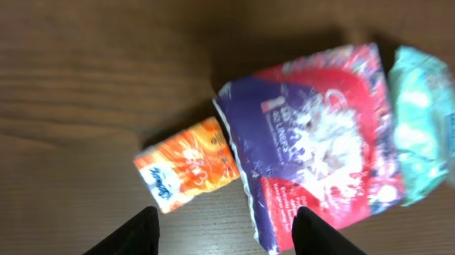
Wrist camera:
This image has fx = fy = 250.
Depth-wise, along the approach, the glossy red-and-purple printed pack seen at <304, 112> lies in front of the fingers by 8.8 cm.
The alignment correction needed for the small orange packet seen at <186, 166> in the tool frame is 3.0 cm left and 3.9 cm down.
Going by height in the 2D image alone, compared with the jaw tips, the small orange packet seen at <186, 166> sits higher.
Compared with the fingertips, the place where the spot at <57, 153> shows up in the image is higher.
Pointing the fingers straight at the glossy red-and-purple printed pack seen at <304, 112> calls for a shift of 5.5 cm right and 1.0 cm up.
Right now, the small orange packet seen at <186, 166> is 10.7 cm from the gripper tips.
